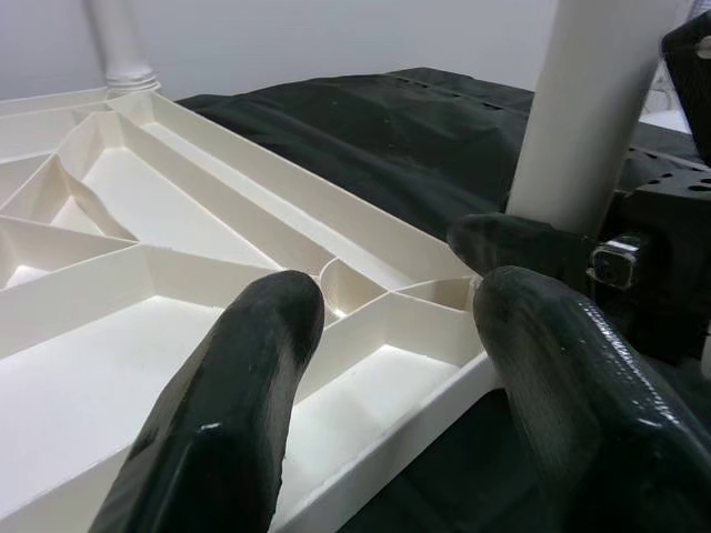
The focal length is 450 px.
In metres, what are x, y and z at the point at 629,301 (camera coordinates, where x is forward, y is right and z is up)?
(0.144, 0.089, -0.011)

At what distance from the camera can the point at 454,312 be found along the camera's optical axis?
0.574 ft

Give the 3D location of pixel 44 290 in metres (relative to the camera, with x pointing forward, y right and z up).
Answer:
(0.175, -0.123, -0.009)

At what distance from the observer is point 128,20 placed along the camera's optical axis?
1.244ft

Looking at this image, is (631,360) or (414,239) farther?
(414,239)

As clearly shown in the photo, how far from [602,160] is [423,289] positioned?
0.087 metres

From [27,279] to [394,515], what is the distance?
19.1 centimetres

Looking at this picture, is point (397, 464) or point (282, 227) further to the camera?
point (282, 227)

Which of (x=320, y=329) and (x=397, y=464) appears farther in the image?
(x=397, y=464)

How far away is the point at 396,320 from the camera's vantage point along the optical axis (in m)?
0.185

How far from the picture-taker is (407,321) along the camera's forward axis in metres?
0.184

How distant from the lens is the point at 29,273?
0.208 m

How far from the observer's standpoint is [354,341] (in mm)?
177

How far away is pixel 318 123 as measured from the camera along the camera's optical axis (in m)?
0.423

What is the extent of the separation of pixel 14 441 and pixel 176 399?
0.410ft

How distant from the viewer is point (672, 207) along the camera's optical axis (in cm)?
13.3

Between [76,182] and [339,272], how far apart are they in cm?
17.7
